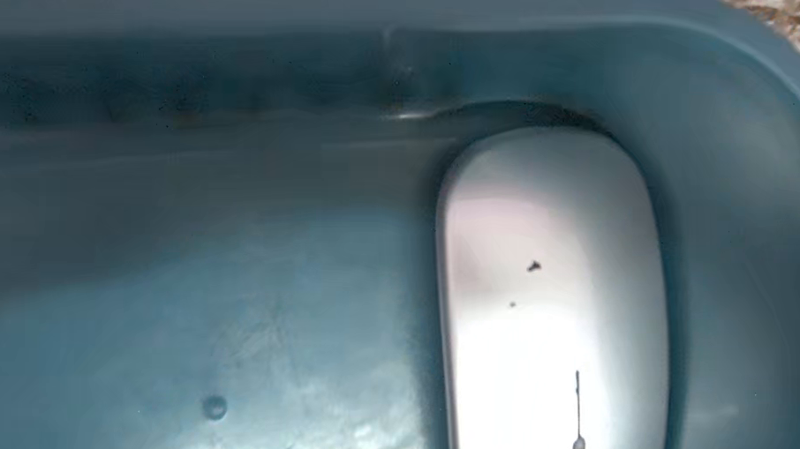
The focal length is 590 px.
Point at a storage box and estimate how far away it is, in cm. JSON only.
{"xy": [779, 110], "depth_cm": 9.8}
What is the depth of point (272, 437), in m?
0.148
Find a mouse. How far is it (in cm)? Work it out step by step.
Pixel: (550, 347)
Opposite edges: (444, 358), (668, 343)
Size in pixels = √((668 - 444)² + (358 - 343)²) = 225 px
True size ≈ 5.5 cm
Depth = focal length · true size / size in pixels = 590 · 5.5 / 225 = 14.4 cm
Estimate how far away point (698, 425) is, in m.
0.140
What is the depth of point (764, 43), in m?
0.091
